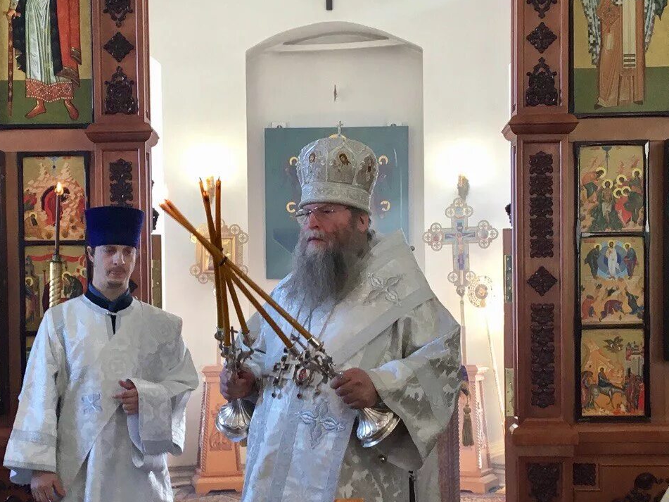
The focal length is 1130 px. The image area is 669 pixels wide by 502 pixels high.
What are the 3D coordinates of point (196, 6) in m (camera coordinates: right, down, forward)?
(-1.63, -2.87, 13.60)

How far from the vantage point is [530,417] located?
603 cm

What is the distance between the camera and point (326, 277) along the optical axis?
13.9 ft

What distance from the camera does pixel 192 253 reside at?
1352cm

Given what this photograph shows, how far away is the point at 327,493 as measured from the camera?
394 cm

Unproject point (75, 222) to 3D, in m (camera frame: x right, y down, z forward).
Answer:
(-1.42, -0.16, 6.22)

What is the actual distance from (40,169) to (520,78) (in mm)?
2644

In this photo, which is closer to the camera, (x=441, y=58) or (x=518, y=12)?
(x=518, y=12)

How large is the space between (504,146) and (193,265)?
3966mm

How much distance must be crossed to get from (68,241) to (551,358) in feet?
8.86

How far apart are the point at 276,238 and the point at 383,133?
6.18ft

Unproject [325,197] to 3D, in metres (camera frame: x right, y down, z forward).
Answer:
(-0.03, -0.19, 4.13)

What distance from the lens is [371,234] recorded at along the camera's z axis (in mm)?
4337

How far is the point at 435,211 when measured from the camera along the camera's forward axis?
538 inches

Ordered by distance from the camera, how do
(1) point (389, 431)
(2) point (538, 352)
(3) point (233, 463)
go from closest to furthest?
1. (1) point (389, 431)
2. (2) point (538, 352)
3. (3) point (233, 463)

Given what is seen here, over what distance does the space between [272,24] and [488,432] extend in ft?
17.9

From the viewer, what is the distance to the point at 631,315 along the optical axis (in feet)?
20.3

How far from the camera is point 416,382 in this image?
12.7ft

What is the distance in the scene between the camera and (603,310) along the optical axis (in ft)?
20.3

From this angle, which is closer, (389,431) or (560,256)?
(389,431)

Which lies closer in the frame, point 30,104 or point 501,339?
point 30,104

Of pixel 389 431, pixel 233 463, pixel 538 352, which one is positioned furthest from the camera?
pixel 233 463

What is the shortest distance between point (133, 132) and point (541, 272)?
2.30m
